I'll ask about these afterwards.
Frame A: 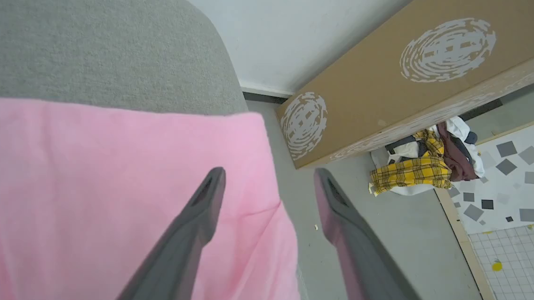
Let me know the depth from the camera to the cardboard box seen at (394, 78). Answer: 55.1 cm
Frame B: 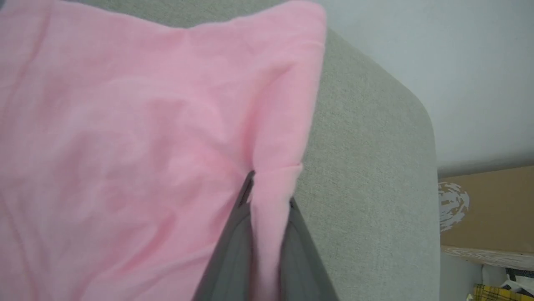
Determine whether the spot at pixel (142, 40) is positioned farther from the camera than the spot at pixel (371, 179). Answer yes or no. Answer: no
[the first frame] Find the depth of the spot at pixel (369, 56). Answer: 59.6 cm
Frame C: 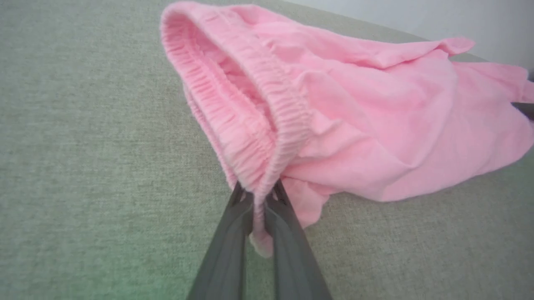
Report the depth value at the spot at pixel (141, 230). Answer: 9.0 cm
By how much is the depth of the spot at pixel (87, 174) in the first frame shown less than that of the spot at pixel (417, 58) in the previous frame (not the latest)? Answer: 28.8 cm
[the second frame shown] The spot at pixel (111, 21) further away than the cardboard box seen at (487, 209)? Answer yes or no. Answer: no
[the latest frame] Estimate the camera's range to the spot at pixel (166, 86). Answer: 13.2 cm
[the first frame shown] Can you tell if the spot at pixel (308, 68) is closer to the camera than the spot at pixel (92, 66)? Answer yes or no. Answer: no
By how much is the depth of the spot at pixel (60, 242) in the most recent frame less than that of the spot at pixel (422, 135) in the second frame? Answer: 27.0 cm
